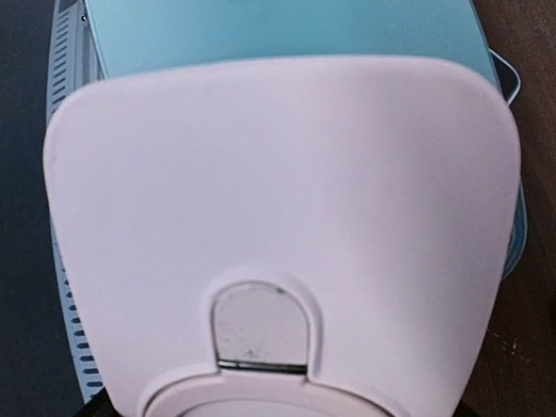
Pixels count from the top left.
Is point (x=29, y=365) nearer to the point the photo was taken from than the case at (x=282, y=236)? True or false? false
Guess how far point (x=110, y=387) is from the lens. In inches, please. 2.4 inches.
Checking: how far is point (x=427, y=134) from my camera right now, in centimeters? Roughly 4.5 centimeters.
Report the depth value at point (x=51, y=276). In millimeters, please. Somewhere near 268 millimeters.
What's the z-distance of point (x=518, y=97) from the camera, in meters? 0.225 meters, roughly.
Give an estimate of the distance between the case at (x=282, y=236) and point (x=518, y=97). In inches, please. Roughly 10.6 inches.
